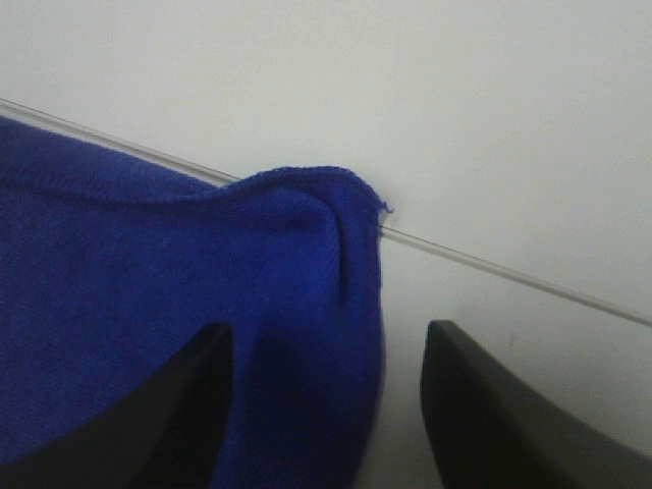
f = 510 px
Query: Not the pixel distance, the real one: how far is the surface at (61, 430) from the surface at (557, 468)? In millimeters, please. Answer in JSON.
Result: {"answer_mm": 136}
Query: What depth would a depth sensor at the camera report for the surface at (558, 416)? In millimeters, please. Answer in JSON.
Result: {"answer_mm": 79}
Query: Which of these is closer to the viewer: the surface at (527, 445) or the surface at (61, 430)? Answer in JSON.
Result: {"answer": "surface at (527, 445)"}
Query: How far from the surface at (558, 416) is the surface at (527, 445)? In millimeters, please. Answer in JSON.
Result: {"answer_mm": 12}
Query: I'm wondering how far the surface at (57, 471) is from the surface at (161, 431). In millimeters, please. Answer in JSON.
Result: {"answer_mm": 14}
